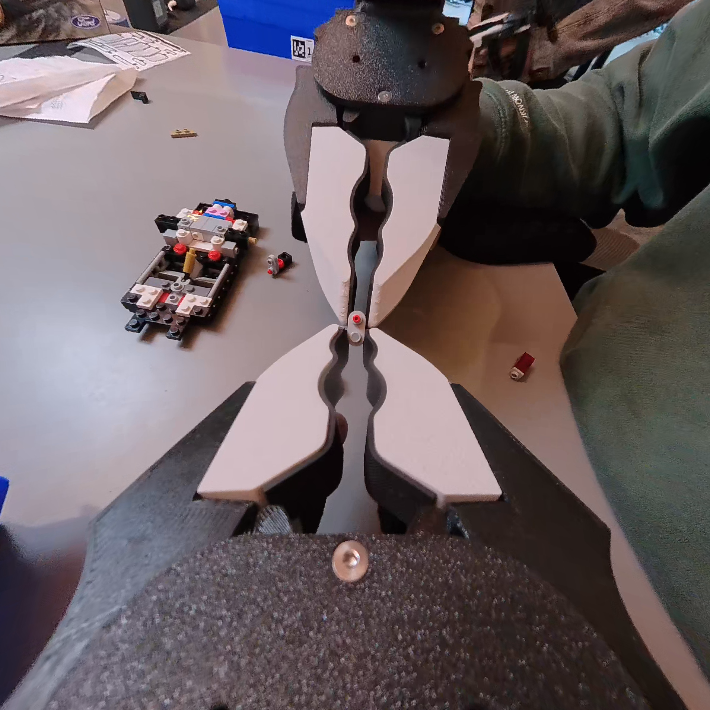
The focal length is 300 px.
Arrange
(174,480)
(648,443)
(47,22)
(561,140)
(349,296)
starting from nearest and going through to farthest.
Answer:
(174,480) < (349,296) < (648,443) < (561,140) < (47,22)

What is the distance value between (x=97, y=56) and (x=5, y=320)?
438 millimetres

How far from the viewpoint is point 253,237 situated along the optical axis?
248mm

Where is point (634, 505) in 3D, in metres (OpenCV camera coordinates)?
(0.149, 0.080, 0.160)

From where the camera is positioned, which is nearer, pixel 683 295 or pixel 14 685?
pixel 14 685

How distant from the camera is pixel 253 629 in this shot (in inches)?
1.64

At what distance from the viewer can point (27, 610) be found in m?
0.117

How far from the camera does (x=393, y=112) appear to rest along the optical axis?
140 millimetres

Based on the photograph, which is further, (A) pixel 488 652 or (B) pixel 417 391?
(B) pixel 417 391

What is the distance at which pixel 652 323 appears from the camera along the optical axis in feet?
0.566

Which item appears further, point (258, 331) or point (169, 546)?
point (258, 331)

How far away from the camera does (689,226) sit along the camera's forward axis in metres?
0.167

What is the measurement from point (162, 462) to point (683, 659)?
235 millimetres

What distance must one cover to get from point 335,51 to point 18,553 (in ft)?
0.852

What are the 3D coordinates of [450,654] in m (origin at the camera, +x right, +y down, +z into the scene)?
(0.013, 0.040, 0.040)

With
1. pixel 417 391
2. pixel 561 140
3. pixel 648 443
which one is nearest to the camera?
pixel 417 391

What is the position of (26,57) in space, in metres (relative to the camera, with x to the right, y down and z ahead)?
(-0.398, -0.359, 0.362)

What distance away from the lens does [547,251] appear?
10.93 inches

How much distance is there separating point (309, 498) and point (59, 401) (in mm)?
171

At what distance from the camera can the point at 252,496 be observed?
0.062m

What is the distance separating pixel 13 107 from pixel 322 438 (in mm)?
468

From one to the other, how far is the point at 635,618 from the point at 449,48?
0.925 feet

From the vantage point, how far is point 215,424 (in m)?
0.078
